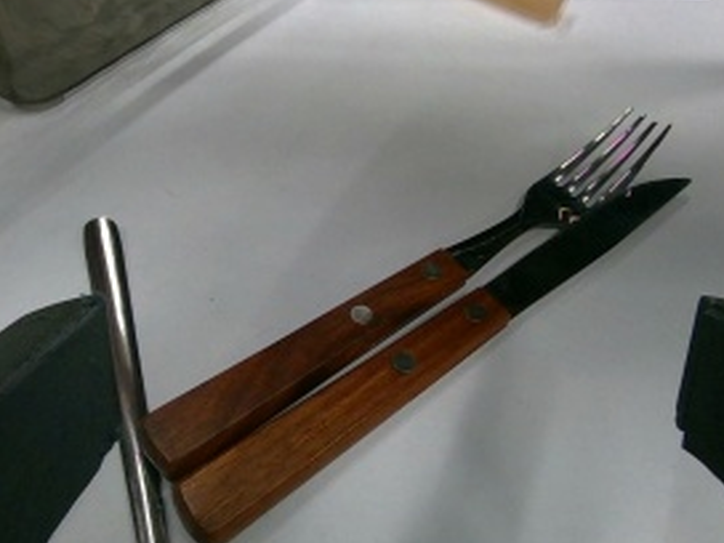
Which is more close to camera, the surface at <91, 171> or the surface at <344, 86>?
1) the surface at <344, 86>
2) the surface at <91, 171>
Answer:
2) the surface at <91, 171>
what depth is the surface at <147, 174> at
1) 0.086 m
2) 0.129 m
3) 0.195 m
4) 0.057 m
Answer:
3) 0.195 m
need distance the surface at <147, 174> to the surface at <91, 171>
1) 0.036 m
2) 0.018 m
Answer:
2) 0.018 m
Checking: how far is the surface at <94, 512> from my camera right now?
1) 0.125 m
2) 0.036 m
3) 0.067 m
4) 0.233 m
Answer:
1) 0.125 m
How far is the surface at <131, 373> from the surface at <493, 334>?
1) 0.098 m
2) 0.290 m
3) 0.169 m
4) 0.057 m
Answer:
1) 0.098 m
Does the surface at <224, 65> or the surface at <493, 334> sit farther from the camera?
1) the surface at <224, 65>
2) the surface at <493, 334>
Answer:
1) the surface at <224, 65>
please estimate depth for the surface at <131, 373>
1) 0.146 m
2) 0.313 m
3) 0.068 m
4) 0.672 m
Answer:
1) 0.146 m
